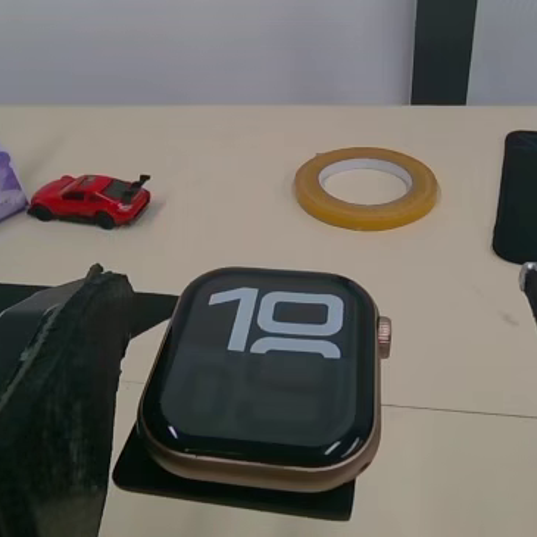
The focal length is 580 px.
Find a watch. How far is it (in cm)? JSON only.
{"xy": [262, 396], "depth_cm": 9.2}
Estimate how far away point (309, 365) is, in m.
0.10
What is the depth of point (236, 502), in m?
0.09
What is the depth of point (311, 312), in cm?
10.6
